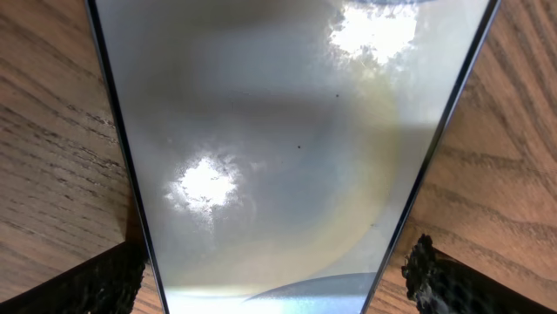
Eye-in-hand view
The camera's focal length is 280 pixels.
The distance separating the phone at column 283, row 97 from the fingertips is 55 millimetres.
